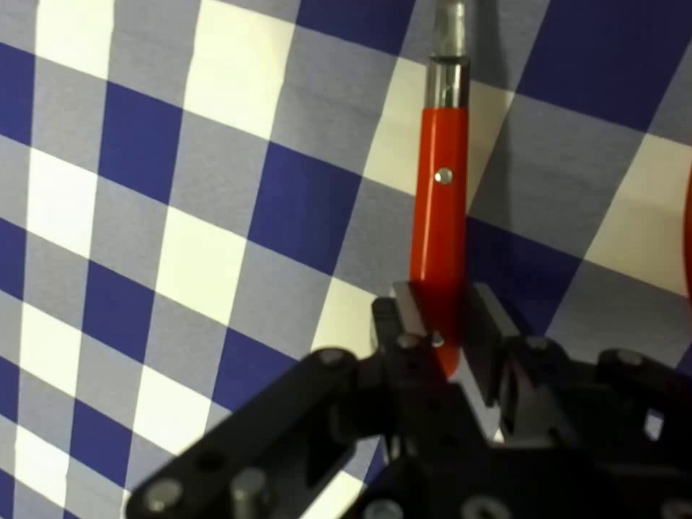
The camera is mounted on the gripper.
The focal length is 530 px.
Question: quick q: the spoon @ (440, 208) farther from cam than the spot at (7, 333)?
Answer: No.

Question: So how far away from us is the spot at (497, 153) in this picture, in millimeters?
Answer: Approximately 181 millimeters.

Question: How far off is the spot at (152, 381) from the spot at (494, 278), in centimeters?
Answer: Approximately 18.4 centimeters.

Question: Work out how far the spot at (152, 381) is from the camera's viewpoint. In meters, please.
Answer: Approximately 0.275 meters.

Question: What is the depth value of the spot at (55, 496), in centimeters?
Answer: Approximately 33.7 centimeters.

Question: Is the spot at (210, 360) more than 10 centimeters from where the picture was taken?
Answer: Yes.

